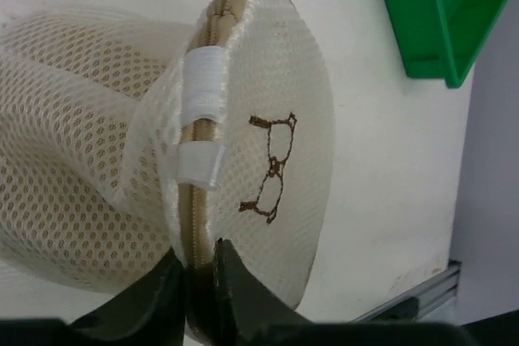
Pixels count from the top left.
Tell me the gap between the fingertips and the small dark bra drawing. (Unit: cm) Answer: About 5.4 cm.
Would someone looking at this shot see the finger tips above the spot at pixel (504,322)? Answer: Yes.
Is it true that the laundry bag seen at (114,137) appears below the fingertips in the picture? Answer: No.
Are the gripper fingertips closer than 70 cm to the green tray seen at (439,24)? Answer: Yes.
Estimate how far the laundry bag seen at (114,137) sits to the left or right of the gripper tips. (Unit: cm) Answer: It's 3.9 cm to the left.
